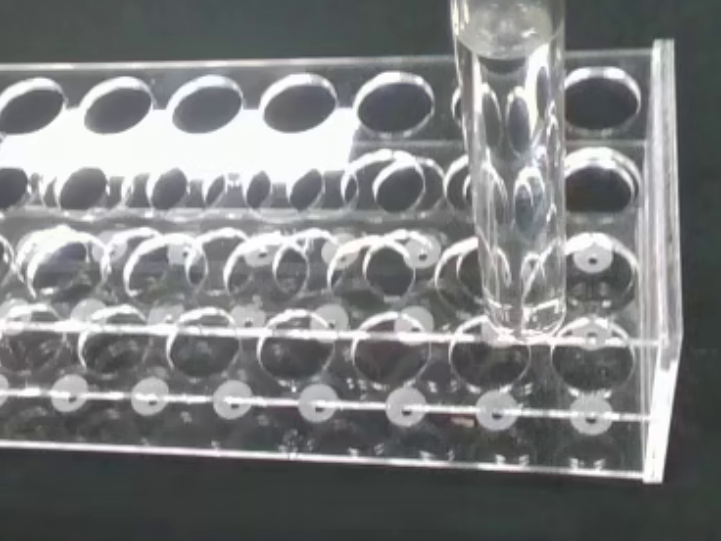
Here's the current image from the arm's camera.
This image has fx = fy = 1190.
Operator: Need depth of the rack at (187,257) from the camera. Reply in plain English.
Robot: It's 311 mm away.
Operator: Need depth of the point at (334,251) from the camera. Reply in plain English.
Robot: It's 307 mm away.
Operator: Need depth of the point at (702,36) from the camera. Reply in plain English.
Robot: It's 381 mm away.
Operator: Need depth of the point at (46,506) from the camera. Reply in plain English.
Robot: It's 322 mm away.
